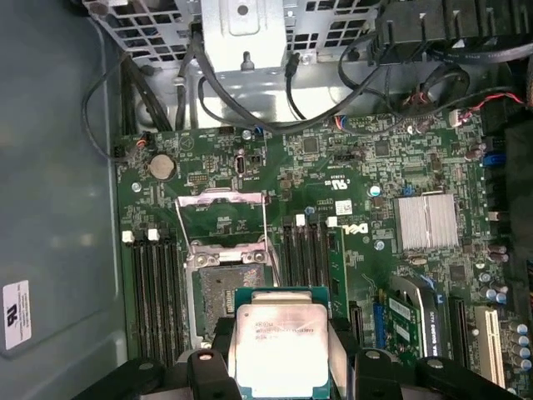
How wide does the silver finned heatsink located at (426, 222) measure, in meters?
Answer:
I'd put it at 0.046 m.
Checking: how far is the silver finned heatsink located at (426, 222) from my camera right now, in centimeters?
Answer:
The depth is 25.7 cm.
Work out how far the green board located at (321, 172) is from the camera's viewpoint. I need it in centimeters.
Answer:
That's 27.1 cm.
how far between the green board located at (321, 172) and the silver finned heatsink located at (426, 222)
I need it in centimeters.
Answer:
I get 9.1 cm.
